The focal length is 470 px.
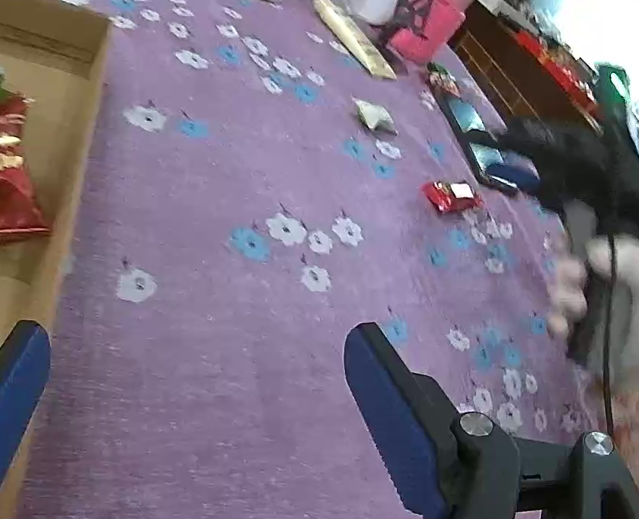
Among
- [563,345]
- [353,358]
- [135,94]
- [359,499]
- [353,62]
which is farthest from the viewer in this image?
[353,62]

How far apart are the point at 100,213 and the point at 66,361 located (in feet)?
0.26

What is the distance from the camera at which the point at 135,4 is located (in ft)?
1.08

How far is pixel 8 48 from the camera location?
0.22 metres

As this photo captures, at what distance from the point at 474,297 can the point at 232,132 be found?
0.718 feet

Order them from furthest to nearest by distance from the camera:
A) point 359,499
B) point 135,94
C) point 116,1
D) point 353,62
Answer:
point 353,62 → point 116,1 → point 135,94 → point 359,499

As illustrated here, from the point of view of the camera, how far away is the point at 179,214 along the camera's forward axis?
23.7 cm

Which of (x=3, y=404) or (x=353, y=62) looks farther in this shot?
(x=353, y=62)

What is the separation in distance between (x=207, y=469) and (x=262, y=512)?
30 mm

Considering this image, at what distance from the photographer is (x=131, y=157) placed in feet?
0.79

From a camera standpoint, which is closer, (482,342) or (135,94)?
(135,94)

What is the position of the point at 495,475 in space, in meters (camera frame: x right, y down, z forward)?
(0.031, 0.036, 0.069)

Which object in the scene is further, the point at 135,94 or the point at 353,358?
the point at 135,94

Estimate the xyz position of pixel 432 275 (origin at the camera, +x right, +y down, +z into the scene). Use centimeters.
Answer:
(8.3, 1.3, 33.8)

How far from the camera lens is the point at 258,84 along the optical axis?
0.36m

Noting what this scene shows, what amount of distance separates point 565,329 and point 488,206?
213 millimetres

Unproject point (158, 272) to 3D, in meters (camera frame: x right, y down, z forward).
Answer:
(-0.074, 0.007, 0.209)

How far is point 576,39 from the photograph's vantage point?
1.58 meters

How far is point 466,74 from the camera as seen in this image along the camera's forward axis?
0.72 metres

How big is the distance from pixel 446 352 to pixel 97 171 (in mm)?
238

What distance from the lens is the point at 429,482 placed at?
0.07 m

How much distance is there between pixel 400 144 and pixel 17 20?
344 millimetres

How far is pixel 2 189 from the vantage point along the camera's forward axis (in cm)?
14.8
